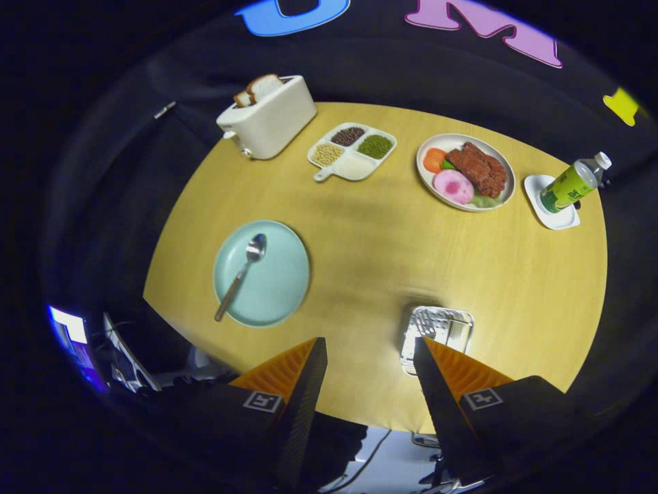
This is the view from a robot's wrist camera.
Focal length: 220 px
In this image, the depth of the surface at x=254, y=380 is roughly 89 millimeters.
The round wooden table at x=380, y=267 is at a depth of 347 millimeters.
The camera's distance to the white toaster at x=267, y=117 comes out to 382 millimeters.
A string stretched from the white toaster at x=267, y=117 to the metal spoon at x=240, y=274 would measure 362 millimeters.
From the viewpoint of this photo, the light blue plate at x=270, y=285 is 386 millimeters away.
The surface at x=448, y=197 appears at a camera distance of 346 millimeters.
